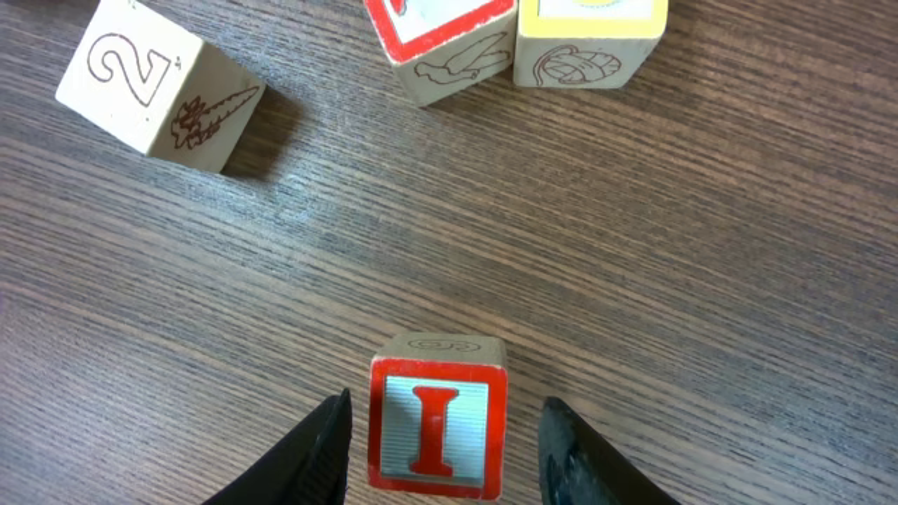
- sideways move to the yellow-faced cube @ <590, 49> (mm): right by 31
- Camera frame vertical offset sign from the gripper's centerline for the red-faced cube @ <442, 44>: up
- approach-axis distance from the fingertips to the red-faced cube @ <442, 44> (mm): 33
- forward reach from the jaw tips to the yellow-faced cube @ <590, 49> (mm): 35
